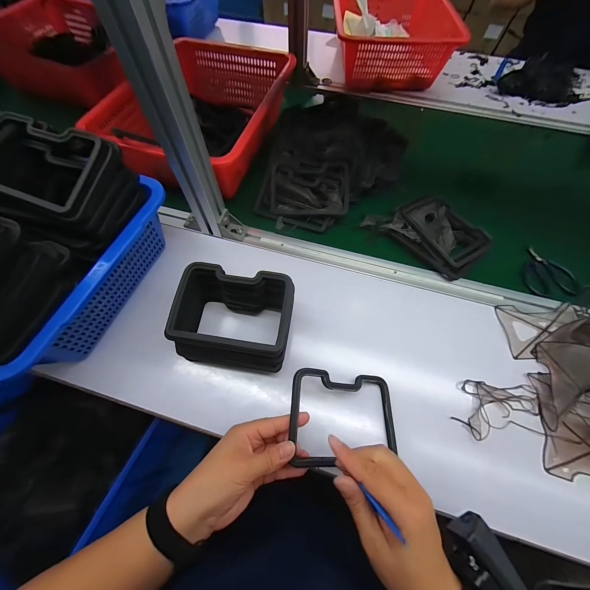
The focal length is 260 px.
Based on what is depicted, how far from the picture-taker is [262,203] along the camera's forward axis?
0.511 metres

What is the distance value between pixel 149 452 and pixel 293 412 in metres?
0.592

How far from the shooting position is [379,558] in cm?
21.9

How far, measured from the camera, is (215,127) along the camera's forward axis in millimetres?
562

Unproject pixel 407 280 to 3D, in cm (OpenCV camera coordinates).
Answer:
(19.8, -2.6, 46.2)

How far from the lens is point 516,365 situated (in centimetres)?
39.0

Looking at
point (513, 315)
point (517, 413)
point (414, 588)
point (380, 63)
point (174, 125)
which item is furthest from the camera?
point (380, 63)

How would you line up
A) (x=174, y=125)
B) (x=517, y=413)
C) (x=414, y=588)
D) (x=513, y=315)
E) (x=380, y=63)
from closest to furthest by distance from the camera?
(x=414, y=588) → (x=174, y=125) → (x=517, y=413) → (x=513, y=315) → (x=380, y=63)

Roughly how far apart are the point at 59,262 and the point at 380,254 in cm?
47.4

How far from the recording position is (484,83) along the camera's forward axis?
719 millimetres

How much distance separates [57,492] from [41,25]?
131.8 centimetres

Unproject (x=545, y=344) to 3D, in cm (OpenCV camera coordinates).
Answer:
(37.5, 7.4, 39.2)

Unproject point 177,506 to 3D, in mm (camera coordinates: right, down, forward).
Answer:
(-112, 201, 250)

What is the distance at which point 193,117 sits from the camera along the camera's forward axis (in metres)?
0.329

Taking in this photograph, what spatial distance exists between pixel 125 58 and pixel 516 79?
915 millimetres

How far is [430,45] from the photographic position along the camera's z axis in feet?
2.046

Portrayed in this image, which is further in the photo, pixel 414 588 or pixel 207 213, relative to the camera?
pixel 207 213

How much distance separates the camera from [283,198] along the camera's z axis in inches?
20.38

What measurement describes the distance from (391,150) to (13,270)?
614mm

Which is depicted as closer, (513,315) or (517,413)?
(517,413)

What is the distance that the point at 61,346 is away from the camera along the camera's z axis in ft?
1.063

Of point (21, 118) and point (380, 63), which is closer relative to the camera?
point (21, 118)

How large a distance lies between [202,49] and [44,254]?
631 millimetres
